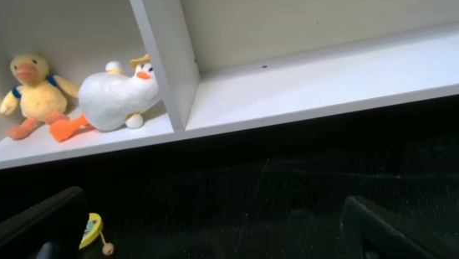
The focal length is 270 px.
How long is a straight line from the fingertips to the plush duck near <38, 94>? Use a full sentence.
The gap between the jaw tips and the plush duck near <38, 94> is about 42.7 cm.
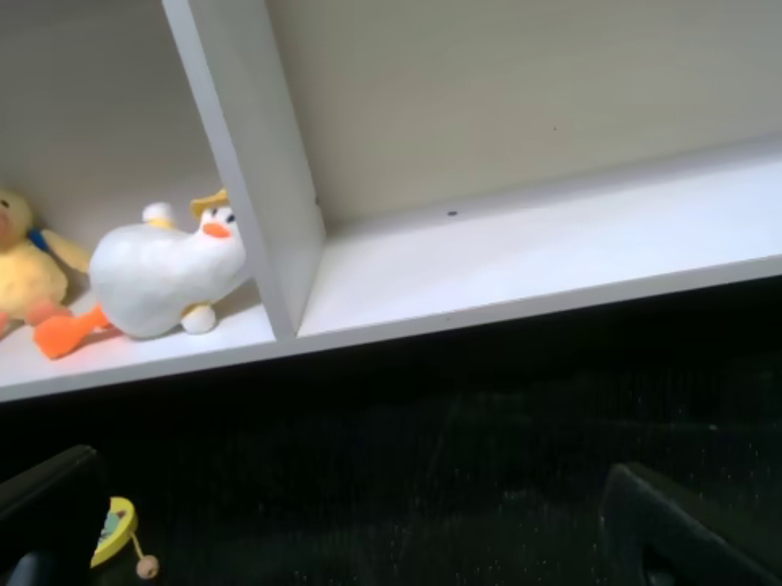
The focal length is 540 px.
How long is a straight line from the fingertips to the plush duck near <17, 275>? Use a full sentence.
The gap between the jaw tips and the plush duck near <17, 275> is about 42.3 cm.
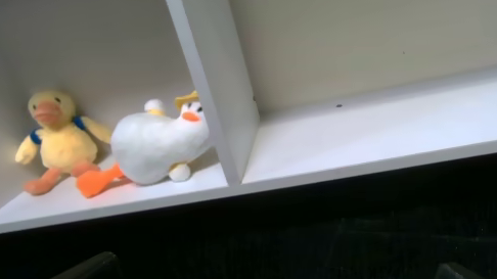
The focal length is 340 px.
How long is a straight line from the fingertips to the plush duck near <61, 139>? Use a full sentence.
The gap between the jaw tips and the plush duck near <61, 139> is about 42.7 cm.
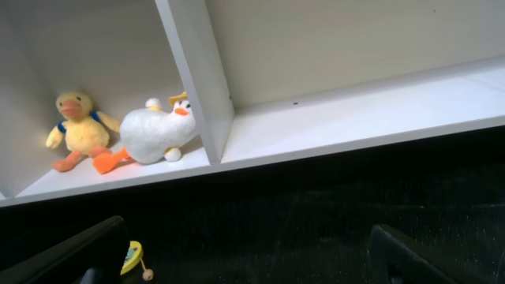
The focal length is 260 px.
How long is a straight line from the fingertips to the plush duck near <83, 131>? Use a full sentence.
The gap between the jaw tips and the plush duck near <83, 131> is about 42.5 cm.
